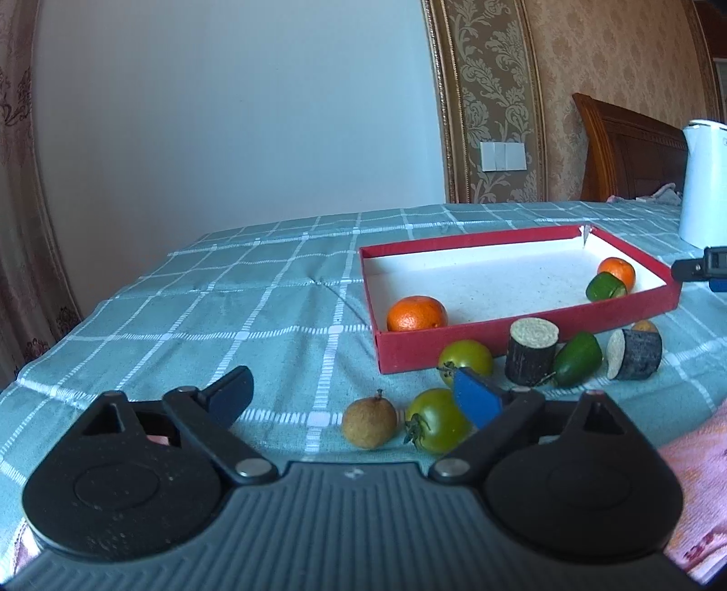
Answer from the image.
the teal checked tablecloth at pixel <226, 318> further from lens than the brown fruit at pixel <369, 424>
yep
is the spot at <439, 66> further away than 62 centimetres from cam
yep
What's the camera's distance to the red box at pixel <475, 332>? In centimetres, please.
I'd say 21.1 centimetres.
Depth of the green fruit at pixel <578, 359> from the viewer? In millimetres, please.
175 millimetres, roughly.
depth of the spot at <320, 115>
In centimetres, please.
It's roughly 83.9 centimetres from the lens.
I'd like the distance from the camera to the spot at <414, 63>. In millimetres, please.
801 millimetres or so.
